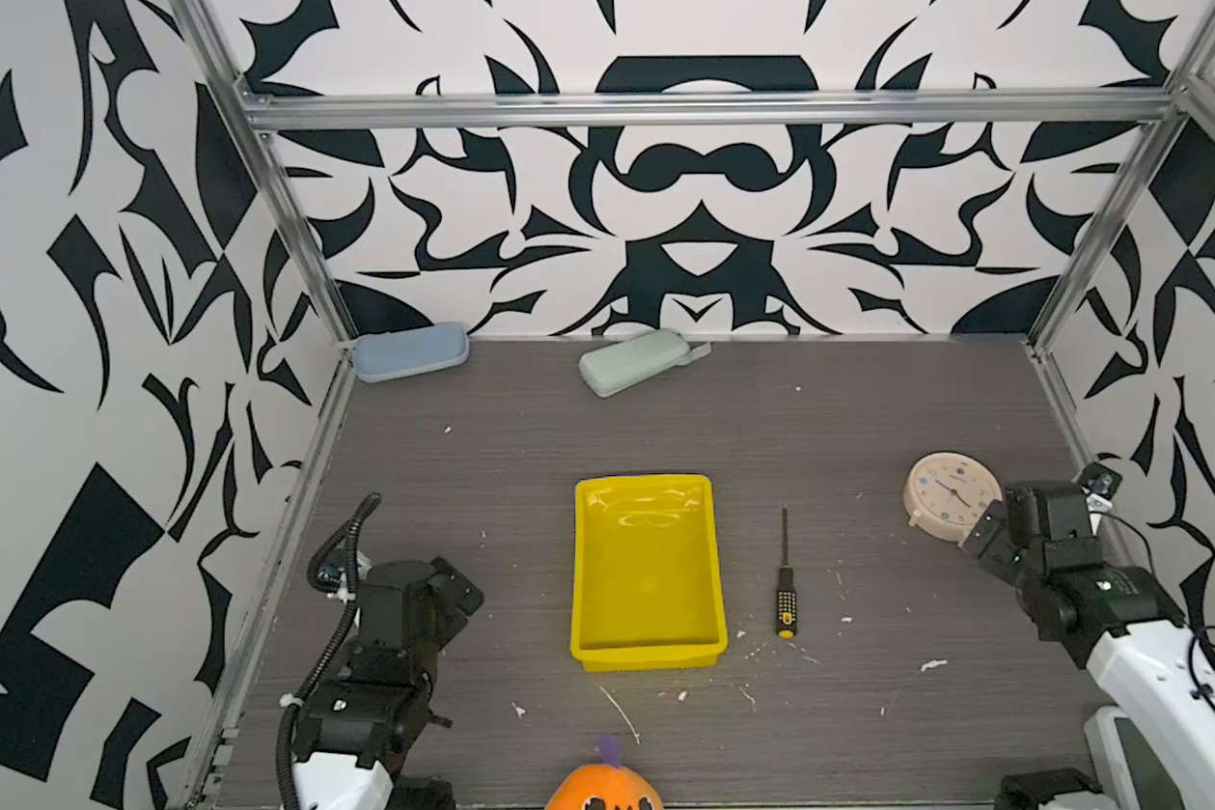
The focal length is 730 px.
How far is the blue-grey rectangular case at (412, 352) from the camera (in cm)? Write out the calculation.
Physical size ≈ 18.1 cm
Edges: (355, 361), (469, 342)
Size in pixels = √((469 - 355)² + (361 - 342)²) = 116 px
Depth = focal length × physical size / size in pixels = 730 × 18.1 / 116 = 113.9 cm
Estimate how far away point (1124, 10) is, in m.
0.879
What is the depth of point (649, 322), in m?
1.254
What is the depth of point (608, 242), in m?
1.143
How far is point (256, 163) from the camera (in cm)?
99.4
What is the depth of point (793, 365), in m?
1.256
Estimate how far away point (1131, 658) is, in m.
0.518
